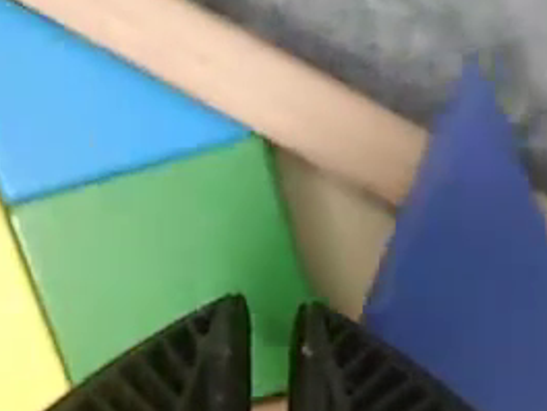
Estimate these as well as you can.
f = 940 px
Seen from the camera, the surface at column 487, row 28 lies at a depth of 12.9 centimetres.
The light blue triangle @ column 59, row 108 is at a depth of 12.4 centimetres.
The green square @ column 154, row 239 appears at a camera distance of 12.8 centimetres.
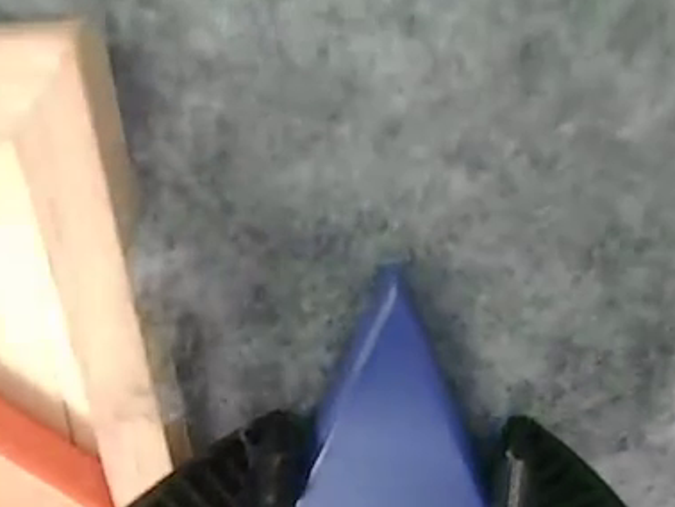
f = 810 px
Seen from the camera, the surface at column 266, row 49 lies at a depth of 9.6 centimetres.
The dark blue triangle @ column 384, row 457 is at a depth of 11.0 centimetres.
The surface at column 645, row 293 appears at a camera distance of 10.6 centimetres.
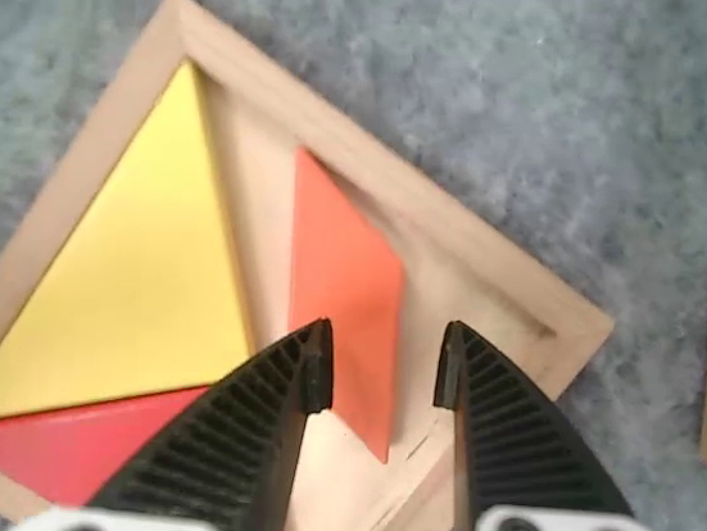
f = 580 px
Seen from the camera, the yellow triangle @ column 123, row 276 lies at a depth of 13.5 centimetres.
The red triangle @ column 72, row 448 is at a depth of 14.1 centimetres.
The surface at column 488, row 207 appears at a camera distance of 13.9 centimetres.
